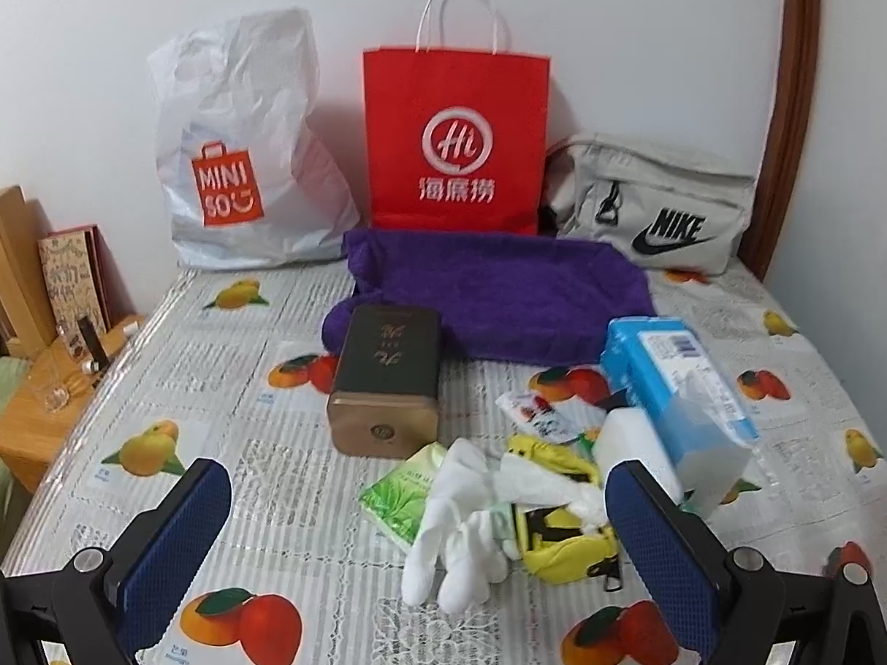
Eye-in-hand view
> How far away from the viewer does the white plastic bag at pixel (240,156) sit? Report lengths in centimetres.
About 44.2cm.
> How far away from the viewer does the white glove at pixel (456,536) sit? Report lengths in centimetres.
About 24.4cm.
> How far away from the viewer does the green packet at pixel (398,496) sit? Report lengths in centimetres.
About 28.5cm.
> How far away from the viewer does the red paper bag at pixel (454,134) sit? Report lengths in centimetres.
About 51.4cm.
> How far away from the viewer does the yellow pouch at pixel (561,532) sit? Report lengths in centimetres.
About 26.2cm.
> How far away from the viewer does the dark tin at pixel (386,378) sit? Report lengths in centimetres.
About 32.7cm.
